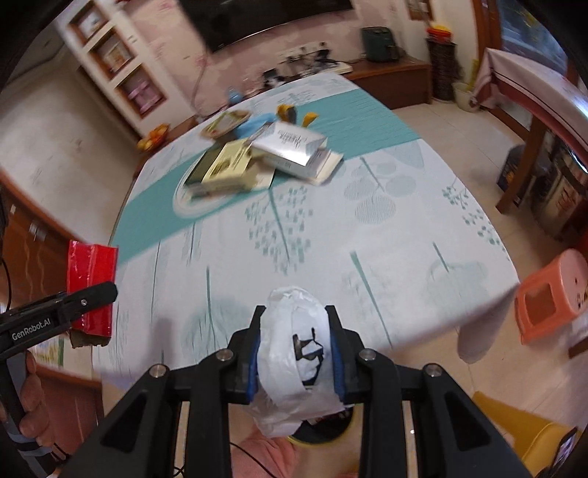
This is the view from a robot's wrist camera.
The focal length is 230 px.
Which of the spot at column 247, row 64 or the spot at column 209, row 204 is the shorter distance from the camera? spot at column 209, row 204
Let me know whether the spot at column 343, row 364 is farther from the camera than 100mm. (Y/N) N
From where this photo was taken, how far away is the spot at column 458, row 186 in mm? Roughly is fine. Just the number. 194
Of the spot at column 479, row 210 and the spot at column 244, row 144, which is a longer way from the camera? spot at column 244, row 144
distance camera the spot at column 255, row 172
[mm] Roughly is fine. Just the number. 286
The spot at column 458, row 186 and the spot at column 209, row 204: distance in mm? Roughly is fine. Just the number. 335
